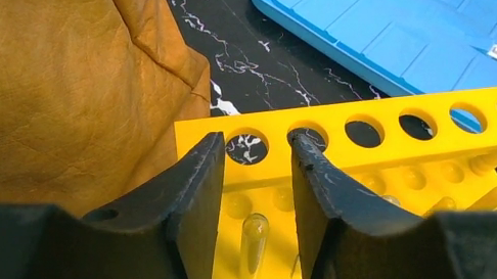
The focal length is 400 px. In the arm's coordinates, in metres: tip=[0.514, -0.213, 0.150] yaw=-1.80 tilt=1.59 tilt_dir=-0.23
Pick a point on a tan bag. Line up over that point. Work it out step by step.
Tan bag: at (68, 73)
Going straight down, the gripper lands at: (238, 255)
Error right in the picture ≈ -0.079 m
Error up in the picture ≈ 0.030 m
Picture right, in the arm's axes = (cos(yaw), sin(yaw)) = (cos(-1.80), sin(-1.80)) = (-0.227, -0.974)
Picture up, in the arm's axes = (-sin(yaw), cos(yaw)) = (0.974, -0.227)
Move = error right × picture right + error up × picture up = -0.079 × (-0.227, -0.974) + 0.030 × (0.974, -0.227) = (0.047, 0.070) m
Target = tip + move = (0.514, -0.213) + (0.047, 0.070) = (0.561, -0.143) m
Length of the move = √(0.047² + 0.070²) = 0.084 m
Lined up before moving (within 0.02 m)? 0.084 ≥ 0.02, so no
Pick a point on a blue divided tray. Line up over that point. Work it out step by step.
Blue divided tray: at (438, 19)
Going straight down, the gripper lands at: (238, 255)
Error right in the picture ≈ 0.195 m
Error up in the picture ≈ 0.245 m
Picture right, in the arm's axes = (cos(yaw), sin(yaw)) = (cos(-1.80), sin(-1.80)) = (-0.227, -0.974)
Picture up, in the arm's axes = (-sin(yaw), cos(yaw)) = (0.974, -0.227)
Move = error right × picture right + error up × picture up = 0.195 × (-0.227, -0.974) + 0.245 × (0.974, -0.227) = (0.194, -0.246) m
Target = tip + move = (0.514, -0.213) + (0.194, -0.246) = (0.708, -0.459) m
Length of the move = √(0.194² + (-0.246)²) = 0.313 m
Lined up before moving (within 0.02 m)? 0.313 ≥ 0.02, so no
